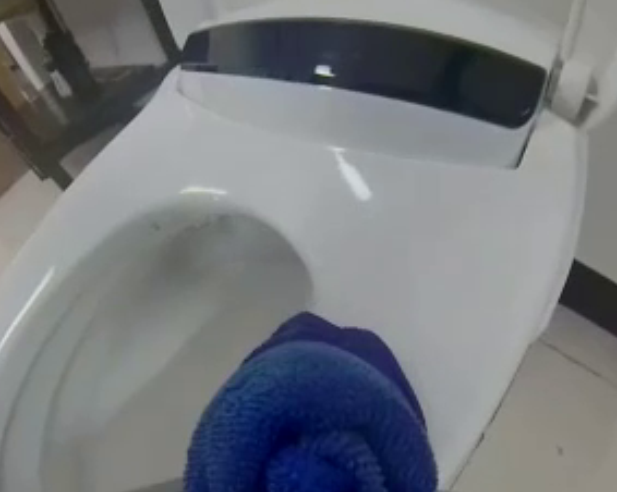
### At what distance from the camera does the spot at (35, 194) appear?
Close to 134.0 centimetres.

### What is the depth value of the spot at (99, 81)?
Looks like 87.3 centimetres.

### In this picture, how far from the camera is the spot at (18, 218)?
About 128.3 centimetres.

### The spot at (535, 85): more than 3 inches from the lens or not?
yes

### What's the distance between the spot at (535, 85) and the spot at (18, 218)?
They're about 186.7 centimetres apart.

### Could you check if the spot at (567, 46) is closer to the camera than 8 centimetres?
no

